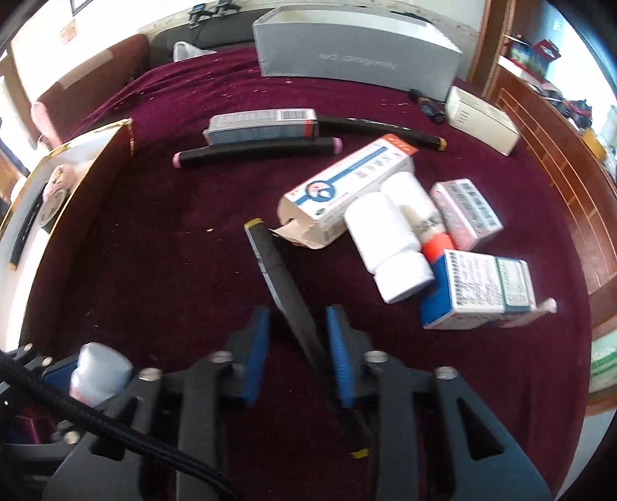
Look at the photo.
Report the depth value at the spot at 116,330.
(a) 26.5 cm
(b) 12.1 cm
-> (b) 12.1 cm
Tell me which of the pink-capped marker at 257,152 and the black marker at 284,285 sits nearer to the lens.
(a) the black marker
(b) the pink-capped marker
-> (a) the black marker
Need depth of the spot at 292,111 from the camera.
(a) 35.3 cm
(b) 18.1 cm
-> (b) 18.1 cm
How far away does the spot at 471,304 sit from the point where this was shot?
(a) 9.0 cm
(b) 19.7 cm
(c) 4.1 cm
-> (a) 9.0 cm
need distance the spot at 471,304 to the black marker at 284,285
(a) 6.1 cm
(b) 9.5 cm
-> (b) 9.5 cm
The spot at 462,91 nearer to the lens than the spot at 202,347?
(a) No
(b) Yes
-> (a) No
